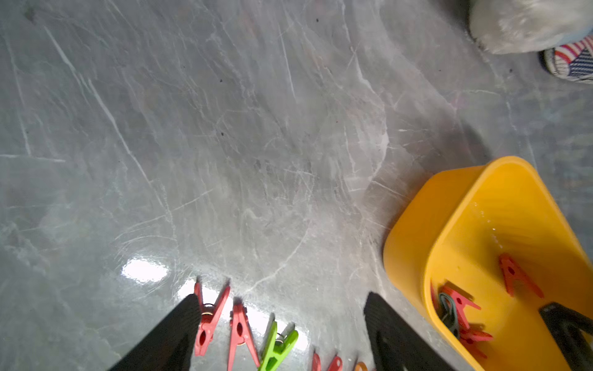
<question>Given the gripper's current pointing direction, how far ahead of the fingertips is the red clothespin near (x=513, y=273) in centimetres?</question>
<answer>12.7 centimeters</answer>
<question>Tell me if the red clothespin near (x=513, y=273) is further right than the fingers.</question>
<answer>Yes</answer>
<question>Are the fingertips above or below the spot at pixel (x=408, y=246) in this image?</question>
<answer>Below</answer>
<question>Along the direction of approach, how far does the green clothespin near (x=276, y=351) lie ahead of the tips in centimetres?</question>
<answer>4.7 centimeters</answer>
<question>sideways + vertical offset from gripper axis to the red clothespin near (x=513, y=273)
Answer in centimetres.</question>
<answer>Right 29.2 centimeters and down 12.5 centimeters</answer>
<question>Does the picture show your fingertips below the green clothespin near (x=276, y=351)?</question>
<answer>No</answer>
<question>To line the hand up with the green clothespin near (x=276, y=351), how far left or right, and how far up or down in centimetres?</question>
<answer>Left 1.0 centimeters and down 13.0 centimeters</answer>
